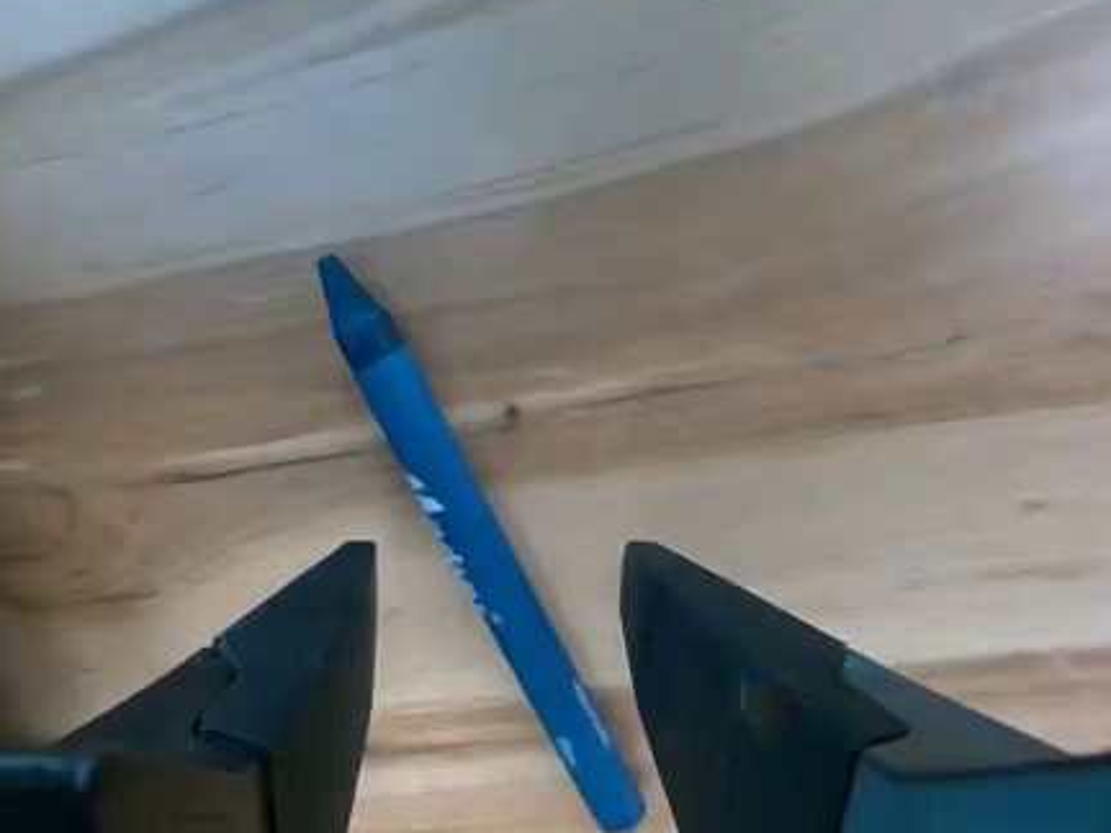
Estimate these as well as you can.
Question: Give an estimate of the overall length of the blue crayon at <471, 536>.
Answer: Approx. 3.6 inches

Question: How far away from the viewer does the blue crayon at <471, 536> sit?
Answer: Approx. 4.4 inches

